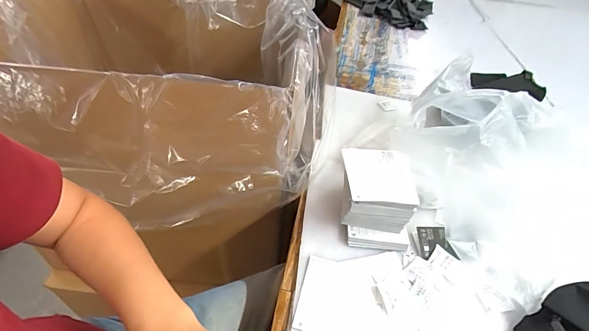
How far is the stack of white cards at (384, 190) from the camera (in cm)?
48.7
